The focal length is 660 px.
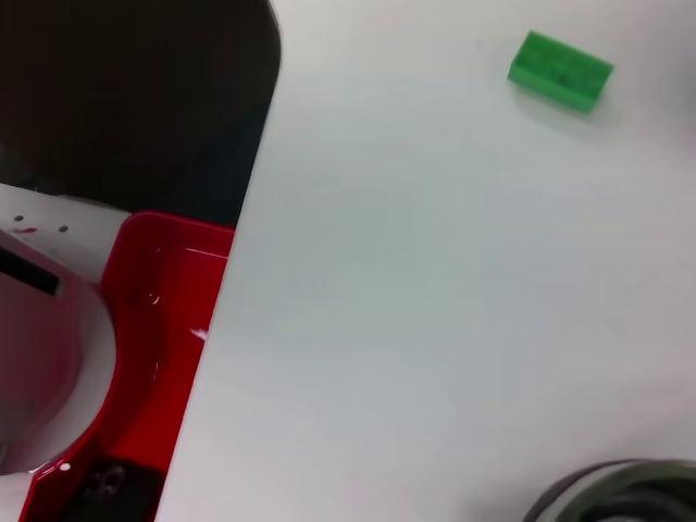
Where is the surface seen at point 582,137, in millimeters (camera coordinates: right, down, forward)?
(79, -44, 230)

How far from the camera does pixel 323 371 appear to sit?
21.6cm

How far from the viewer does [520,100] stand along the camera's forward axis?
0.771 feet

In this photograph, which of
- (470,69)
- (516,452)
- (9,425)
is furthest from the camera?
(9,425)

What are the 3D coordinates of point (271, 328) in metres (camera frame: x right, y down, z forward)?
(-0.028, 0.022, 0.221)

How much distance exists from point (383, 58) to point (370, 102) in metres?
0.02

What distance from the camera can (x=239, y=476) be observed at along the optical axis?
211mm

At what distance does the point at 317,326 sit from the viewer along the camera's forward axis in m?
0.22

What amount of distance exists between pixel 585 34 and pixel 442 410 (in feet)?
0.47

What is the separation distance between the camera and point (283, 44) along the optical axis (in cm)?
24.8

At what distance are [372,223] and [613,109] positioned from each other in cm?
9.3

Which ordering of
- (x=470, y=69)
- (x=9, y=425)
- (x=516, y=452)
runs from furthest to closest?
(x=9, y=425) > (x=470, y=69) > (x=516, y=452)

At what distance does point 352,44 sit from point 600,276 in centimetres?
12.2

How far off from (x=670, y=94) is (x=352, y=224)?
120 mm

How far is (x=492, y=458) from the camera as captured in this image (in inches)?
8.10

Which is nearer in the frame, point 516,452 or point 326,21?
point 516,452

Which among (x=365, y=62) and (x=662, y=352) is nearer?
(x=662, y=352)

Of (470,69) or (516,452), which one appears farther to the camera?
(470,69)

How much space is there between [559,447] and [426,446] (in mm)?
41

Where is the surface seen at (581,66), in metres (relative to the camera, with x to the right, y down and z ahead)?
(0.078, -0.068, 0.228)

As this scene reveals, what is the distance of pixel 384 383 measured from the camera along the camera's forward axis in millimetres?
214

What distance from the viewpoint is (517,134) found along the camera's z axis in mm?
232

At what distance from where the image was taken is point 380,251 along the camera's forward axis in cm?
22.5
